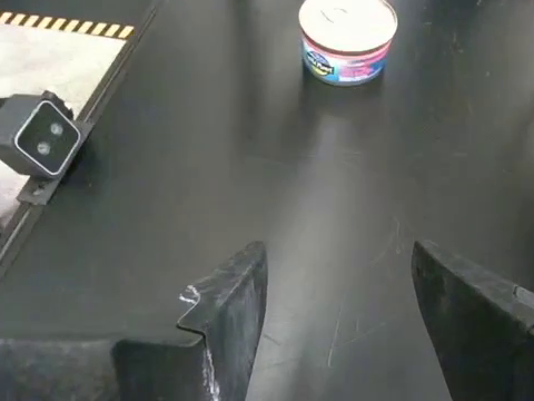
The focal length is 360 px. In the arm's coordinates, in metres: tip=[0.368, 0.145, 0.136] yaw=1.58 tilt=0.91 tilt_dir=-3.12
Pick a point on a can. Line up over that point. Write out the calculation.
Can: at (349, 27)
Spot straight below the gripper: (334, 344)
Offset right in the image ≈ 0.019 m
Offset up in the image ≈ 0.249 m
Image right, in the arm's axes = (cos(yaw), sin(yaw)) = (cos(1.58), sin(1.58)) = (-0.009, 1.000)
Image up, in the arm's axes = (-sin(yaw), cos(yaw)) = (-1.000, -0.009)
Move = offset right × image right + offset up × image up = 0.019 × (-0.009, 1.000) + 0.249 × (-1.000, -0.009) = (-0.249, 0.017) m
New position = tip + move = (0.368, 0.145) + (-0.249, 0.017) = (0.119, 0.162) m
Length of the move = √((-0.249)² + 0.017²) = 0.250 m
Lined up already (within 0.02 m)? 0.250 ≥ 0.02, so no
